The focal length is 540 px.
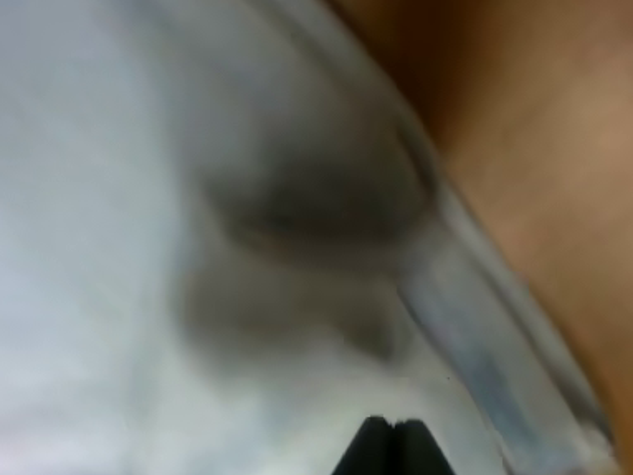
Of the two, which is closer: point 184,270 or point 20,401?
point 184,270

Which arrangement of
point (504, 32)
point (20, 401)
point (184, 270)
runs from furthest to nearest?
point (20, 401), point (184, 270), point (504, 32)

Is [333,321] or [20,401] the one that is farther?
[20,401]

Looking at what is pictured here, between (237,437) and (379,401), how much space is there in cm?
3.8

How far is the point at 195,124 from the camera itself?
83 mm

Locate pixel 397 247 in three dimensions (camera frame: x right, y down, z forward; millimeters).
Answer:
(14, 2, 90)

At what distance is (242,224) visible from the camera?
9.2cm

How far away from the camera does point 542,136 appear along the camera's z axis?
0.08 metres

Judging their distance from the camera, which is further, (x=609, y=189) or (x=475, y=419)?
(x=475, y=419)

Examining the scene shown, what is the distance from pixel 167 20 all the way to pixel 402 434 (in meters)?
0.07

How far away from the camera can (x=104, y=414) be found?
0.13 m

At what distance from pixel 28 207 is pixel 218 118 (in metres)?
0.04

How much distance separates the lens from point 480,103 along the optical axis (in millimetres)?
75

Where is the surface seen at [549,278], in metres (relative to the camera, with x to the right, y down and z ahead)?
(0.042, 0.007, 0.092)

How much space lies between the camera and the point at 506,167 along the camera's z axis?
3.16 inches

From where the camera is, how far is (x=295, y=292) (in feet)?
0.33

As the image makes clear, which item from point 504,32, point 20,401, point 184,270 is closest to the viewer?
point 504,32

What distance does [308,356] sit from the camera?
10.9 cm

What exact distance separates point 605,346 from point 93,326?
0.10 m

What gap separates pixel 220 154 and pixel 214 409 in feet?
0.21

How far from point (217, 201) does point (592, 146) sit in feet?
0.20

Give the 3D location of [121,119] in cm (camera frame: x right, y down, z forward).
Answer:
(-2.8, -1.7, 8.4)

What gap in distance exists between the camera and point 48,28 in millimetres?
77
